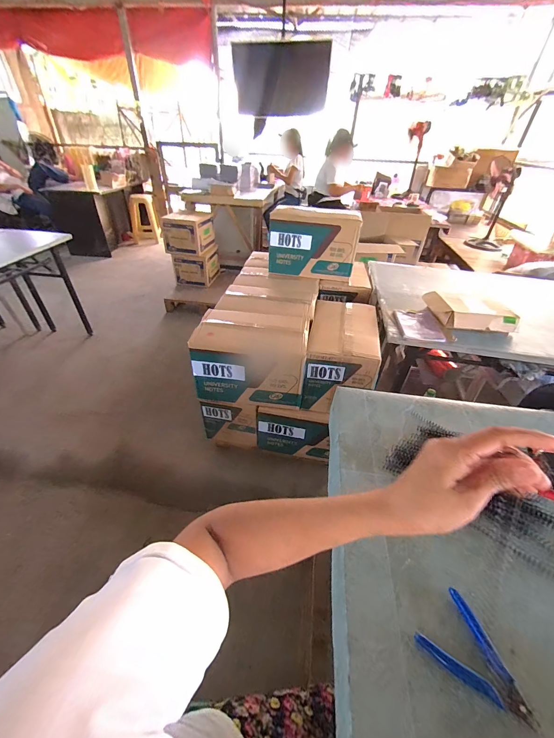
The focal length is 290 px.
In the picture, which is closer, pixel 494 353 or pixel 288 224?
pixel 494 353

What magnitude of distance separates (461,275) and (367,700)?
2189mm

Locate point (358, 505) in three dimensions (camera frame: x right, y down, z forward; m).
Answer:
(0.075, 0.124, 0.266)

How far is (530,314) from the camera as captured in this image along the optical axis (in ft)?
4.83

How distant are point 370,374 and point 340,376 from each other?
106 mm

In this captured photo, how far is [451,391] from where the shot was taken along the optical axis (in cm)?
173.5

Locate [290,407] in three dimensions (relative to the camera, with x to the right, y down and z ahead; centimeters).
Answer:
(5.7, 15.8, 123.2)

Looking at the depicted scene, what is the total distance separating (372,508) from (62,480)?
1803mm

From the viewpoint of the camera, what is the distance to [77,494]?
5.005ft

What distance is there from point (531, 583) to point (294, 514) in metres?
0.40

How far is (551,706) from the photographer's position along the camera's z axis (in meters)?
0.32

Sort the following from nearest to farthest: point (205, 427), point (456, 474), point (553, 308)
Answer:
point (456, 474), point (205, 427), point (553, 308)

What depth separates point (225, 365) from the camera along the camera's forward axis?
1.14 metres

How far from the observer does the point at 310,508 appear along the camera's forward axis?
287 mm

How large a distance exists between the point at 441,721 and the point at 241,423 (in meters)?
1.09

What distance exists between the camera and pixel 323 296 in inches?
61.29

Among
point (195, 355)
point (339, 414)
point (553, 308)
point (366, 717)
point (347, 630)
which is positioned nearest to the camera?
point (366, 717)

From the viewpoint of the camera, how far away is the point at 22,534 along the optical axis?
144.9 centimetres

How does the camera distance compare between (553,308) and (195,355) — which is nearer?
(195,355)

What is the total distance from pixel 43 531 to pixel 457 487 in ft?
6.41

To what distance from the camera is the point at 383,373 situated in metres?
1.70

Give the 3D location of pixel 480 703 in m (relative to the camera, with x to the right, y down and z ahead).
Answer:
(0.226, 0.370, 0.325)
